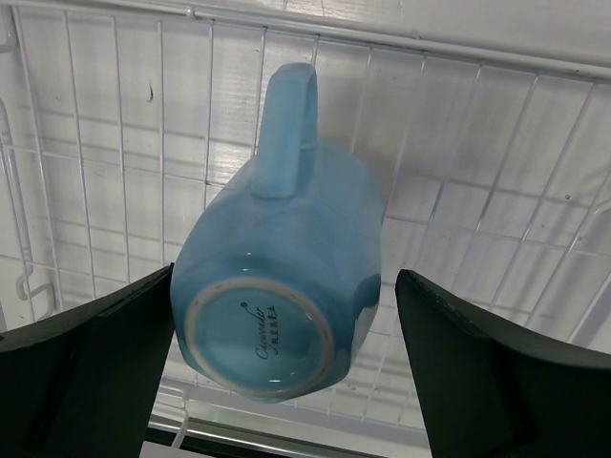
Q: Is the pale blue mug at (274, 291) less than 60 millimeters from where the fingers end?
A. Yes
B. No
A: A.
